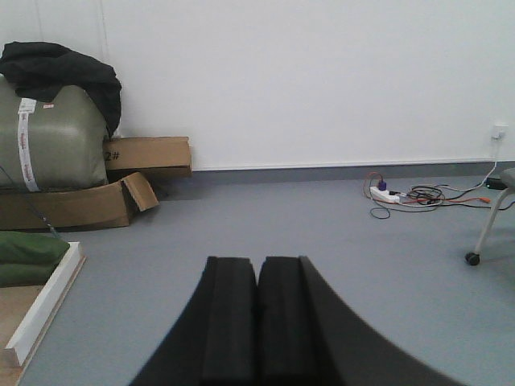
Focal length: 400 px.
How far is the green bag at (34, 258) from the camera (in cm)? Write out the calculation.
True size ≈ 19.9 cm
Edge pixels: (34, 234), (34, 285)
Apparent size = 285 - 234 = 51 px
Distance from the camera = focal length * true size / apparent size = 400 * 19.9 / 51 = 156.1 cm
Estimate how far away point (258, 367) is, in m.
0.083
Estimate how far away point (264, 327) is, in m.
0.095
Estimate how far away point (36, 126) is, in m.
1.904
